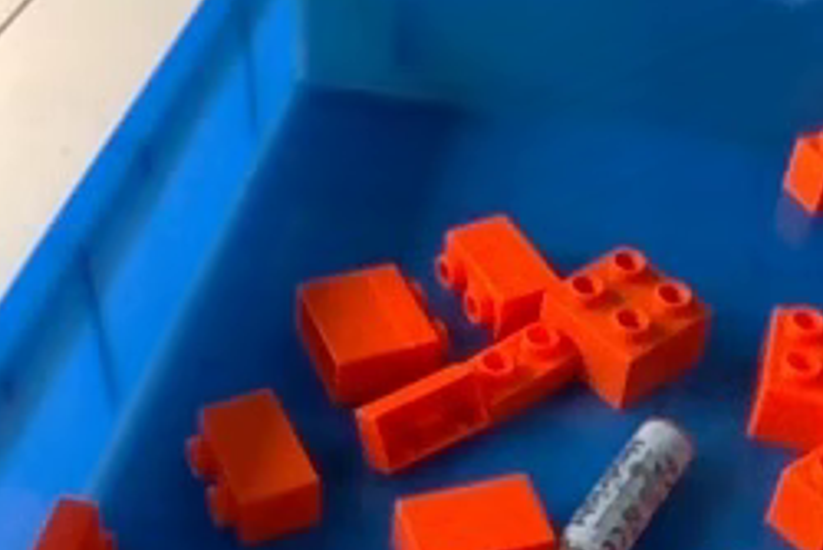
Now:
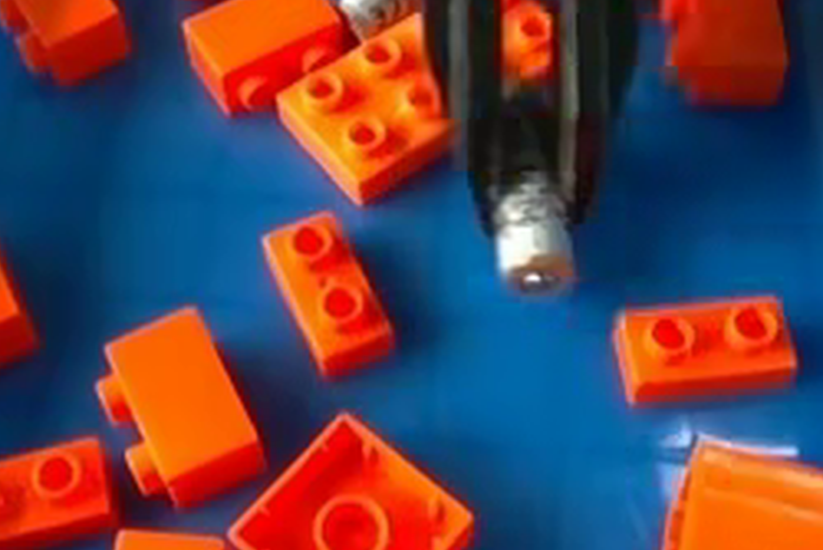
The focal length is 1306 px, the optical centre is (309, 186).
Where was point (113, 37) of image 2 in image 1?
[307, 504]
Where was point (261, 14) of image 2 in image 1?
[474, 513]
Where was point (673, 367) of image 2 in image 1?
out of view
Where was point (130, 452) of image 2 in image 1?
out of view
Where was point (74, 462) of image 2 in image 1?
out of view
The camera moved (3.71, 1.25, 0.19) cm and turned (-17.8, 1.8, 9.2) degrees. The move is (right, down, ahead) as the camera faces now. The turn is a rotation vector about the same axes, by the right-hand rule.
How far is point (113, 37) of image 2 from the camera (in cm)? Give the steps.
Match in image 1: (307, 504)
Lens distortion: small
With the camera's turn undone = (307, 504) rotated by (17.8, -1.8, -9.2) degrees = (284, 93)
Disparity in x = 284 - 113 = 171 px
Pixels from centre = 284 - 309 = -25 px
Depth = (focal length · move right - pixels from centre · move ahead) / disparity = (1306 · 3.71 - (-25) · 0.19) / 171 = (4845.26 - (-4.75)) / 171 = 4850.01 / 171 = 28.4 cm
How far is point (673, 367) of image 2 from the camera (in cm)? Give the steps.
Match in image 1: out of view, so can't triangulate
Depth by eye ≈ 23.0 cm
